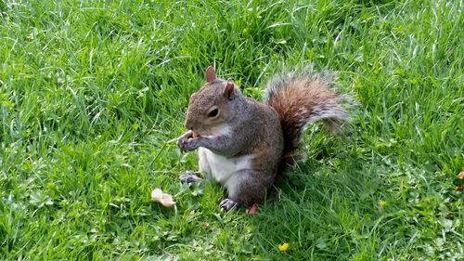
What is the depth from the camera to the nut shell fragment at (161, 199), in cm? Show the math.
Edge pixels: (151, 192), (175, 204)
Physical size across the view ≈ 9.2 cm
Apparent size = sqrt((175 - 151)^2 + (204 - 192)^2) = 27 px
Focal length ≈ 810 px
Depth = focal length * physical size / apparent size = 810 * 9.2 / 27 = 276.0 cm
